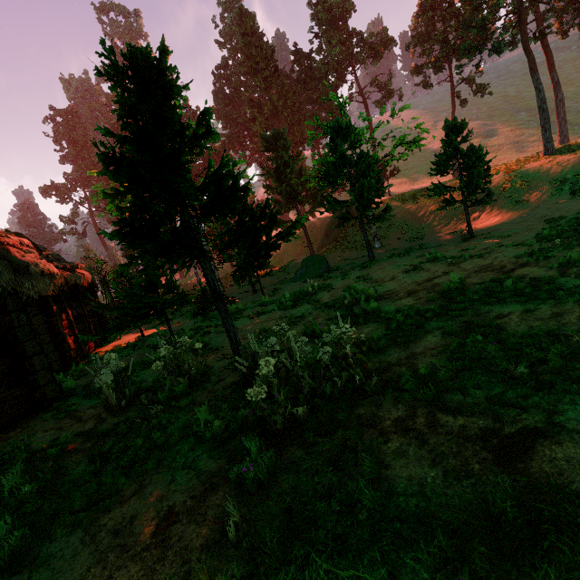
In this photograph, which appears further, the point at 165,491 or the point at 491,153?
the point at 491,153

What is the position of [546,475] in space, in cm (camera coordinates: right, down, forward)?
(202, 146, 228)

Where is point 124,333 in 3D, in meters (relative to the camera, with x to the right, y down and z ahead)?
(-10.75, 2.86, 18.84)

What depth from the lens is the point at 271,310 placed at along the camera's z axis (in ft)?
40.8

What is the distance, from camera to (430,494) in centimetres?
233

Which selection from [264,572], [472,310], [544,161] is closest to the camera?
[264,572]

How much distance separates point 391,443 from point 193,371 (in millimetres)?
4774

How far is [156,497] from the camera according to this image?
338 centimetres

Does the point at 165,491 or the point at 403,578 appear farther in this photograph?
the point at 165,491

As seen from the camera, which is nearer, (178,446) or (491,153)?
(178,446)

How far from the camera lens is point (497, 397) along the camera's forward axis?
10.7 ft

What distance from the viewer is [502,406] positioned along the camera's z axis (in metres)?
3.11

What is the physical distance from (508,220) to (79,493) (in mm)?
22857

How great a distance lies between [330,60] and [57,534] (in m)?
48.3

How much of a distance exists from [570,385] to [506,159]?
4650 centimetres

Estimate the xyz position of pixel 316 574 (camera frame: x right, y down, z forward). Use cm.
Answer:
(19, 200, 204)

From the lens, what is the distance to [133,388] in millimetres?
7066

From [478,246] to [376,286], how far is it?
216 inches

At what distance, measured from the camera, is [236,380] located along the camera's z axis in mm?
6199

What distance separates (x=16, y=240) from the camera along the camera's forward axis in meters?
12.6

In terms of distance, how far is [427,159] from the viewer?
5212 cm

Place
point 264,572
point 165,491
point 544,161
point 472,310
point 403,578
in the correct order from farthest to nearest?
point 544,161 → point 472,310 → point 165,491 → point 264,572 → point 403,578

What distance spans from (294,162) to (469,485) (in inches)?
1209
